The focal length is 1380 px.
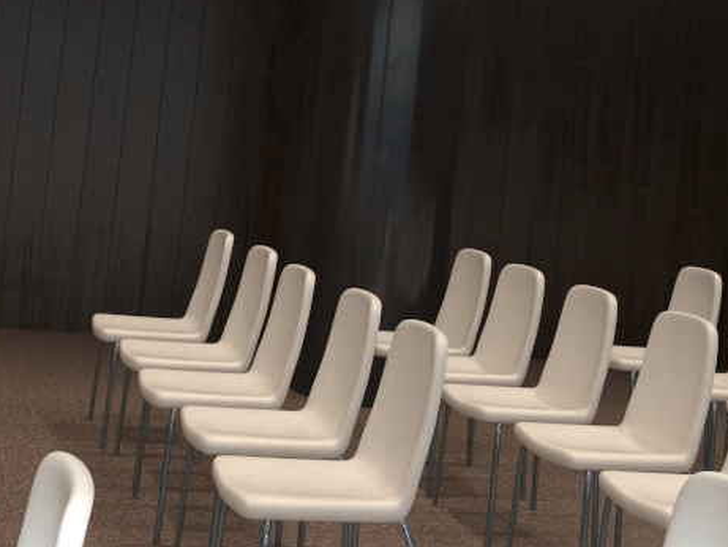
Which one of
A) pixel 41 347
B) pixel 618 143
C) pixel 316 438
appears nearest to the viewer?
pixel 316 438

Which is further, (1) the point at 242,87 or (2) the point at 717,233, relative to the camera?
(2) the point at 717,233

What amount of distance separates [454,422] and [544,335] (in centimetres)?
249

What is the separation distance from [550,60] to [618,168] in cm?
88

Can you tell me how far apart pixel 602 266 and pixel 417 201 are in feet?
8.97

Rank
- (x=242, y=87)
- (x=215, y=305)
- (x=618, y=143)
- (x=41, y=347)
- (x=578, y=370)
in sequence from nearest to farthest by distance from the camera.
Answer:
(x=578, y=370) < (x=215, y=305) < (x=41, y=347) < (x=242, y=87) < (x=618, y=143)

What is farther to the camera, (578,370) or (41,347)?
(41,347)

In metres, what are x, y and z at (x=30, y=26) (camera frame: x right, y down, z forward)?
(-2.01, -1.47, 8.18)

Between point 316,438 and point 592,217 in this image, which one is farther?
point 592,217

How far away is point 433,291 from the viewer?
7.40m

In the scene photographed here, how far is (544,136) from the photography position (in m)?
9.36

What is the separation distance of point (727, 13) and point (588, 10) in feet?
3.53

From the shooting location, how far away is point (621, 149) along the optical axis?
9.55m

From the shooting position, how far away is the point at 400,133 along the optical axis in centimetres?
716

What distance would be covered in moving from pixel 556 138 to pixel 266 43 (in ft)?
6.94

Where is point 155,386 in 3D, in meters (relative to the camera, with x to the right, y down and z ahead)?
(-0.72, 0.38, 4.86)

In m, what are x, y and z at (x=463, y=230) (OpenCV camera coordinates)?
(0.65, -0.29, 9.25)

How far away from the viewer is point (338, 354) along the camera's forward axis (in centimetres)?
461

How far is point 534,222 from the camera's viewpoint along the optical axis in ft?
30.9

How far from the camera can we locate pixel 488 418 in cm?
510

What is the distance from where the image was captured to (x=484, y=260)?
641cm

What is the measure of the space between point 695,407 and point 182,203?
457cm

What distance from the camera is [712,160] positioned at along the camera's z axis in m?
9.79
